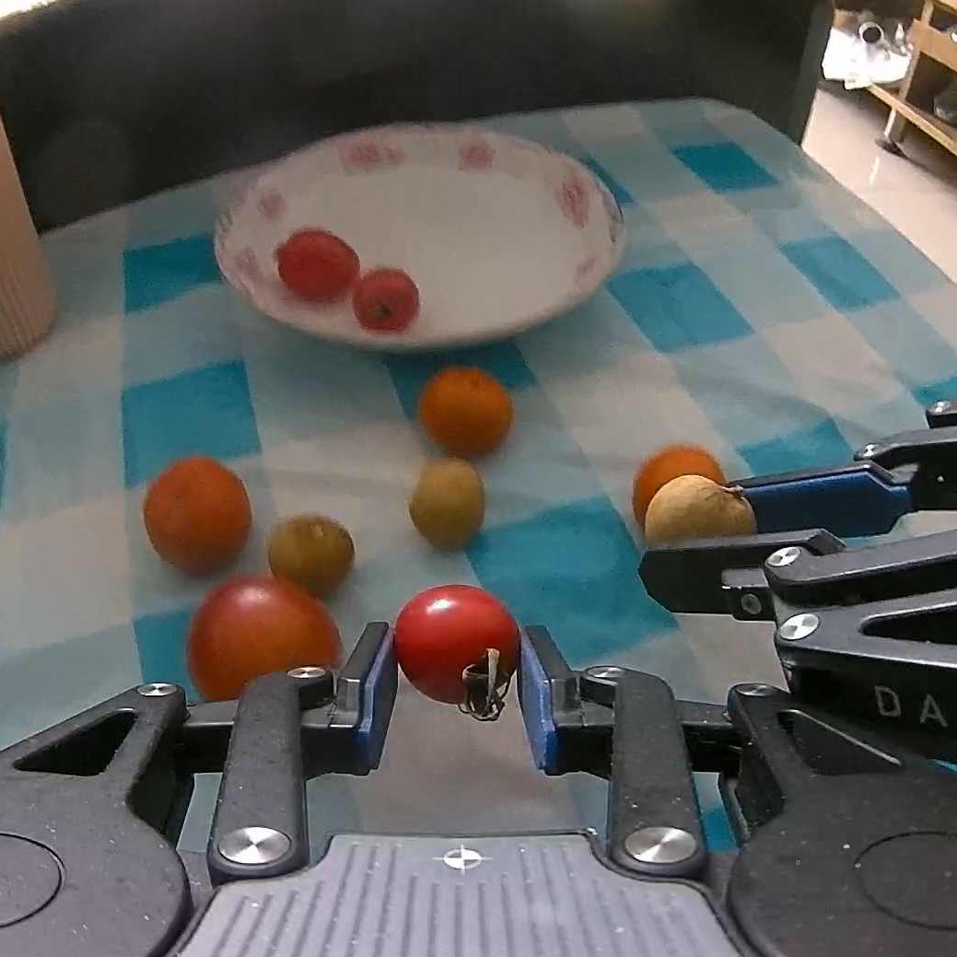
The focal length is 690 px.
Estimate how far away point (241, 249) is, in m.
0.278
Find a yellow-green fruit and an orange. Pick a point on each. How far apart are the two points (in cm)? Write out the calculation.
Yellow-green fruit: pixel (445, 507), depth ≈ 20.9 cm
Orange: pixel (465, 412), depth ≈ 22.8 cm
Gap across the image ≈ 3.1 cm
Depth gap = 22.8 - 20.9 = 1.9 cm
Total distance = √(gap across the image² + depth gap²) = √(3.1² + 1.9²) = 3.6 cm
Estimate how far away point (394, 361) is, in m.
0.270
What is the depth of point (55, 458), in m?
0.236
